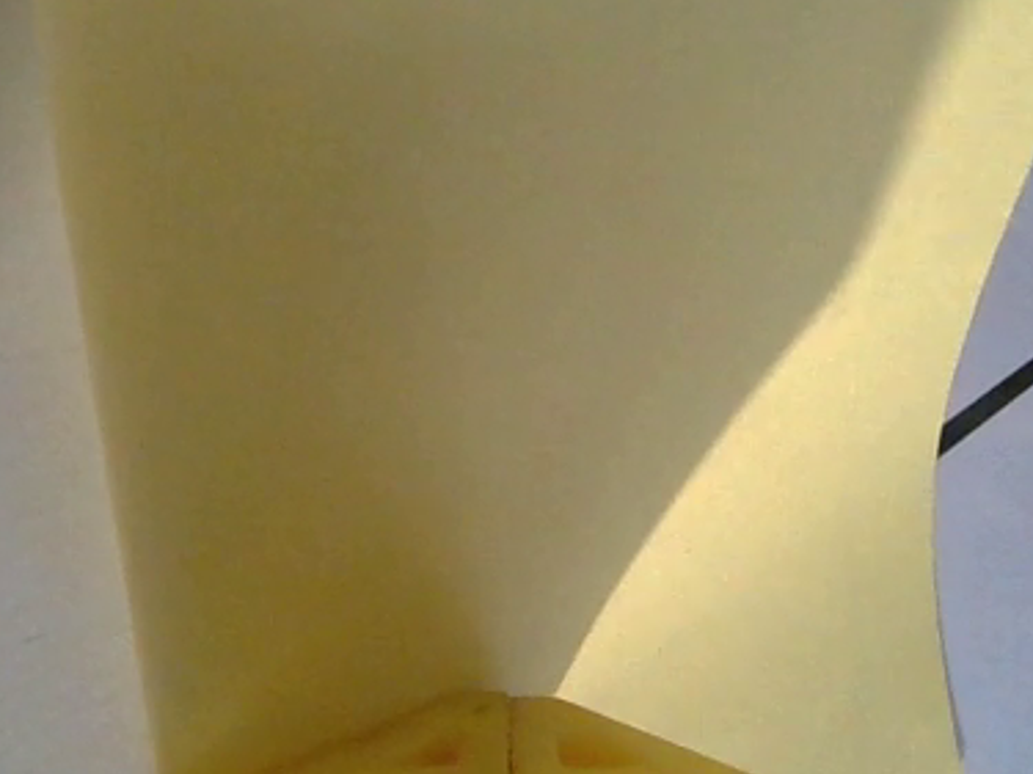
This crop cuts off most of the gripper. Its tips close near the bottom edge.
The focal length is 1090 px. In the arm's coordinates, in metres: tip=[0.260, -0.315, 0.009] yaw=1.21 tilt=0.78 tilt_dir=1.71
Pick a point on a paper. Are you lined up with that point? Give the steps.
Paper: at (513, 185)
Going straight down, the gripper lands at: (484, 746)
Offset right in the image ≈ 0.000 m
Offset up in the image ≈ 0.048 m
Image right, in the arm's axes = (cos(yaw), sin(yaw)) = (cos(1.21), sin(1.21)) = (0.353, 0.936)
Image up, in the arm's axes = (-sin(yaw), cos(yaw)) = (-0.936, 0.353)
Move = offset right × image right + offset up × image up = 0.000 × (0.353, 0.936) + 0.048 × (-0.936, 0.353) = (-0.045, 0.017) m
Goal = tip + move = (0.260, -0.315) + (-0.045, 0.017) = (0.215, -0.298) m
Length of the move = √((-0.045)² + 0.017²) = 0.048 m
Lined up (within 0.02 m)? 0.048 ≥ 0.02, so no
